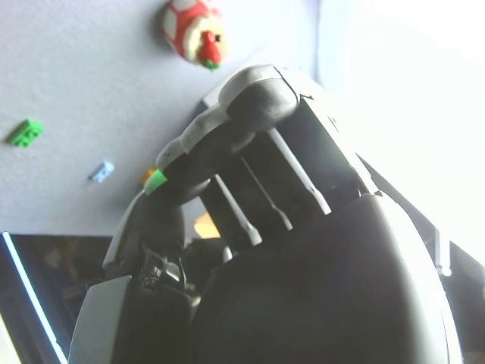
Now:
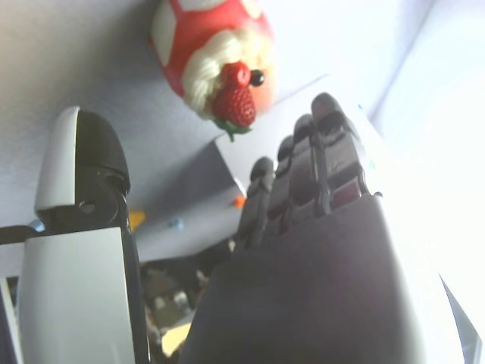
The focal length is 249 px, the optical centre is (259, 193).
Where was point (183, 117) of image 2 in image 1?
[182, 81]
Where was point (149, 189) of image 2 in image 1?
[165, 145]
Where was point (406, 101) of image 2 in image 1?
[329, 55]
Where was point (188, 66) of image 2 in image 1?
[185, 35]
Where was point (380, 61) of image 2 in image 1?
[299, 29]
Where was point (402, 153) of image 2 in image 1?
[341, 97]
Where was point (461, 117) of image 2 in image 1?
[361, 54]
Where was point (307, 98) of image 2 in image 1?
[255, 59]
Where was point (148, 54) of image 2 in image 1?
[161, 39]
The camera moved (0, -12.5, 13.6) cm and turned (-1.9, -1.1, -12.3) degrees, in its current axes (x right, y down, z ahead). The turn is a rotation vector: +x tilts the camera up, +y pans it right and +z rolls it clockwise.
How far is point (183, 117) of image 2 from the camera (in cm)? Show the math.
Same point in image 1: (182, 81)
Lens distortion: small
Corrected for the turn = (182, 81) rotated by (1.9, 1.1, 12.3) degrees = (213, 58)
Parallax in y = 58 - 117 = -59 px
Pixels from centre = 58 - 193 = -135 px
Depth = (focal length * move down - pixels from centre * move ahead) / parallax = (249 * (-12.5) - (-135) * 13.6) / (-59) = (-3112.5 - (-1836)) / (-59) = -1276.5 / (-59) = 21.6 cm
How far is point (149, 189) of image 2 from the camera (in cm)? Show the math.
Same point in image 1: (165, 145)
Lens distortion: small
Corrected for the turn = (165, 145) rotated by (1.9, 1.1, 12.3) degrees = (183, 118)
Parallax in y = 118 - 189 = -71 px
Pixels from centre = 118 - 193 = -75 px
Depth = (focal length * move down - pixels from centre * move ahead) / parallax = (249 * (-12.5) - (-75) * 13.6) / (-71) = (-3112.5 - (-1020)) / (-71) = -2092.5 / (-71) = 29.5 cm
